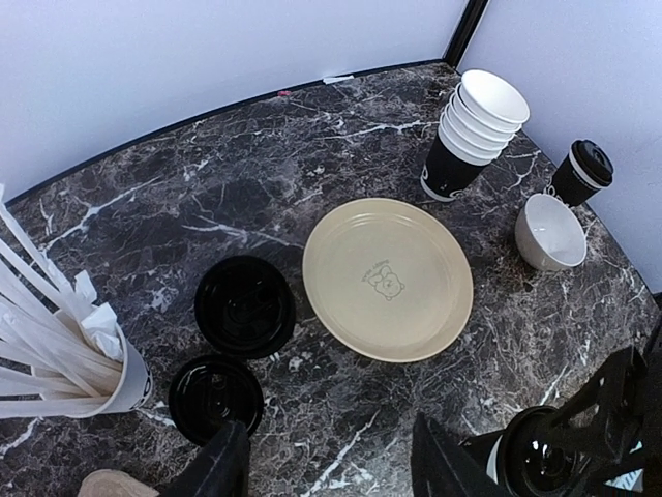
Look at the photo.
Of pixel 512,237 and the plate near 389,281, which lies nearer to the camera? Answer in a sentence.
Weighing pixel 512,237 against the plate near 389,281 for camera distance, the nearer is the plate near 389,281.

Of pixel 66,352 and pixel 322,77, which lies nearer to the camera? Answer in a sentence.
Weighing pixel 66,352 against pixel 322,77 for camera distance, the nearer is pixel 66,352.

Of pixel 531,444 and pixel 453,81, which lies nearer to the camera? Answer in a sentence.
Weighing pixel 531,444 against pixel 453,81 for camera distance, the nearer is pixel 531,444.

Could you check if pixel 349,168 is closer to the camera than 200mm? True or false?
false

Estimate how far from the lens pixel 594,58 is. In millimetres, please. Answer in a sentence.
From where the picture was taken, pixel 594,58 is about 462mm away.

